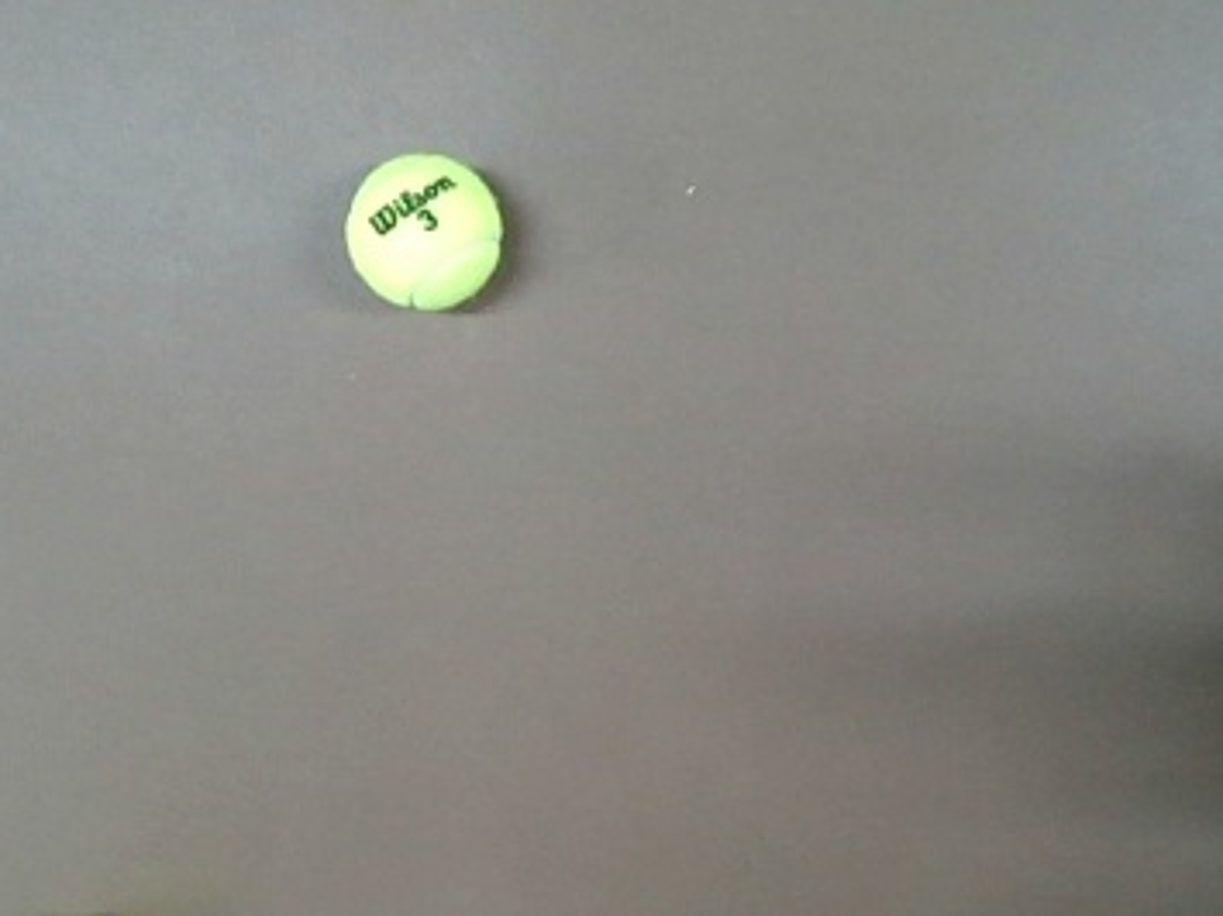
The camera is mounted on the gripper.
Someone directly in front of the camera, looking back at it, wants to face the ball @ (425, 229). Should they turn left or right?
right
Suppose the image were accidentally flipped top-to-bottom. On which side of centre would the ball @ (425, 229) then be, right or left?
left
